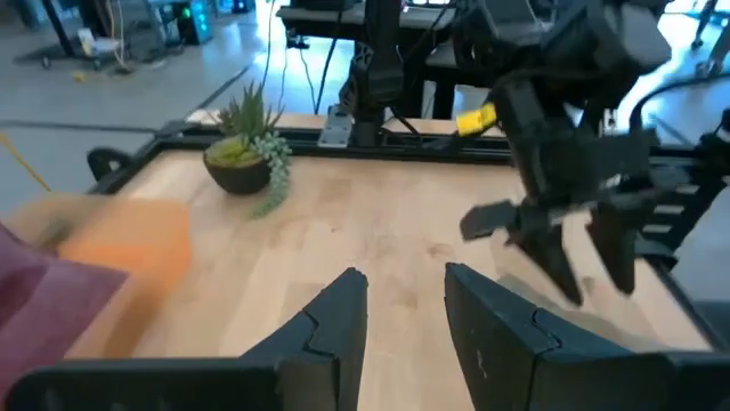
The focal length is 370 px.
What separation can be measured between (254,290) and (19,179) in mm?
2582

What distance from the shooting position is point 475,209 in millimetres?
299

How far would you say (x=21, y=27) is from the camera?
4534 millimetres

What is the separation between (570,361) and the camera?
0.168ft

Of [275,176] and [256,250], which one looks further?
[275,176]

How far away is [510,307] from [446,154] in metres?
0.565

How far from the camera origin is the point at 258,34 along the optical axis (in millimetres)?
4841

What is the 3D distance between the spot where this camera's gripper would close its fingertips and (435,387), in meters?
0.252

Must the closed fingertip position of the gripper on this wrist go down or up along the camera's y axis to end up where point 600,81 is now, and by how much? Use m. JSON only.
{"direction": "up", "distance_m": 0.114}

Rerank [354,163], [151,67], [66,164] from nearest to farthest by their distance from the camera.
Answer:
[354,163], [66,164], [151,67]

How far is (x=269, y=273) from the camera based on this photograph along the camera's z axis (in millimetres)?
421

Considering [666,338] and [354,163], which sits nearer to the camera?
[666,338]

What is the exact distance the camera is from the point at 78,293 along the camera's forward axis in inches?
12.87

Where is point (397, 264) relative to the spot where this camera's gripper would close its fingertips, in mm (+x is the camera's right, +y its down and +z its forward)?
(24, 45, 326)

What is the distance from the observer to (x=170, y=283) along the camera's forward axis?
394 millimetres

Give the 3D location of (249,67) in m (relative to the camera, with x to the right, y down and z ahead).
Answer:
(-1.224, -1.455, 3.788)

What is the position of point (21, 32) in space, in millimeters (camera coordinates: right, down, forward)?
(-4202, -2139, 4445)

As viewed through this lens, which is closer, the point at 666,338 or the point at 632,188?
the point at 632,188

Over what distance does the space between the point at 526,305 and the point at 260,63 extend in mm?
4304

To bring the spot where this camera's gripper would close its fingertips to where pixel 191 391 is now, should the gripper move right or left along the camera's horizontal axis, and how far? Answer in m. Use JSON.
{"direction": "left", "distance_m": 0.027}

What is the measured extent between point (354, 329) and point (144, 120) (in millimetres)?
3267

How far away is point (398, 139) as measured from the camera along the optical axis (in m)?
0.649

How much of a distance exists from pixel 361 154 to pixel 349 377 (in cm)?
56.6

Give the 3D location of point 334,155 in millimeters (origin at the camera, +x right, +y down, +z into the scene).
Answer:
(-57, -91, 631)

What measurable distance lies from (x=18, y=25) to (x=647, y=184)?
6607mm

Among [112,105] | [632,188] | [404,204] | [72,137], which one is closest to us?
[632,188]

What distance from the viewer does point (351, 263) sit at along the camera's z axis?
43.6cm
